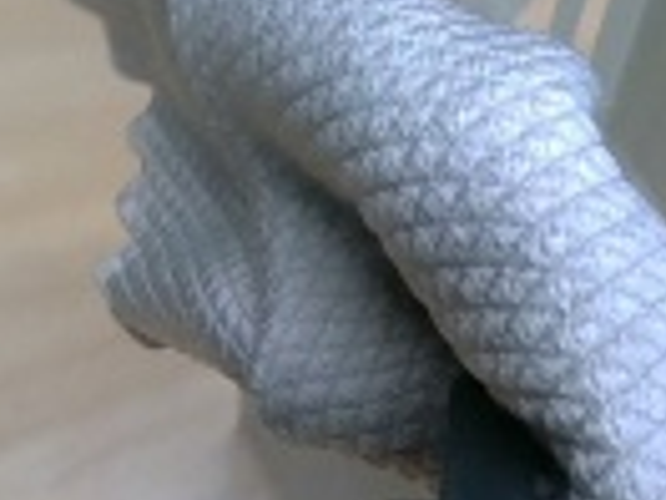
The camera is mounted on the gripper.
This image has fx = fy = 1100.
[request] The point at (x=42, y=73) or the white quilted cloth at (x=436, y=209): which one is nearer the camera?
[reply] The white quilted cloth at (x=436, y=209).
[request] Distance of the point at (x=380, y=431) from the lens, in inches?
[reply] 4.5 inches.
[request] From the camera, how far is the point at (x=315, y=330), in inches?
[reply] 4.6 inches.
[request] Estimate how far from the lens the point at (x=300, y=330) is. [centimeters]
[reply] 11.9 centimeters.
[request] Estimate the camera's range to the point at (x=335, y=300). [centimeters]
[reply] 11.9 centimeters.
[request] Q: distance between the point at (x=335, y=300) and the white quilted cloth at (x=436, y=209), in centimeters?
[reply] 2.6 centimeters.
